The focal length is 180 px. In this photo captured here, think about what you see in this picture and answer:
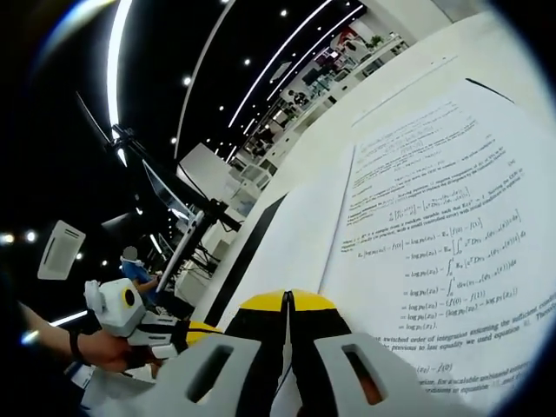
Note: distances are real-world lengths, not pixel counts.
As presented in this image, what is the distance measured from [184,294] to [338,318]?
181.4 cm

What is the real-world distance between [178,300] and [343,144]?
215.5cm

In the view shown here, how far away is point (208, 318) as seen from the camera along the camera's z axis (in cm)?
28.7

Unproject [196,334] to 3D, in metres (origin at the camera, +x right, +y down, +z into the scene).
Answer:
(-0.111, 0.153, 0.175)

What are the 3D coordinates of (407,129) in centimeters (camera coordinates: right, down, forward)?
(12.4, -8.5, 14.3)

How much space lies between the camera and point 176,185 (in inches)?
20.75

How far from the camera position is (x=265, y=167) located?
328.1 cm

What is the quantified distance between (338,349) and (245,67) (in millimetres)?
5033

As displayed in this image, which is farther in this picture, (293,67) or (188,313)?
(293,67)

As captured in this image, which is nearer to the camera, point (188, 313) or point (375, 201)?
point (375, 201)

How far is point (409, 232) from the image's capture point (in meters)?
0.086

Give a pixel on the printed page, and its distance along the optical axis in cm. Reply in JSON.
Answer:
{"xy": [434, 226], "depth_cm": 7.2}

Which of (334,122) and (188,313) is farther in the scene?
(188,313)

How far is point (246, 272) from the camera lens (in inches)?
10.75

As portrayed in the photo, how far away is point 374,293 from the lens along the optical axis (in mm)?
81

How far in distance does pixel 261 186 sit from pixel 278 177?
9.339 ft

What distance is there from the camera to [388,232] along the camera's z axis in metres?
0.100

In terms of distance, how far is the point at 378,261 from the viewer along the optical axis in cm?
9.3
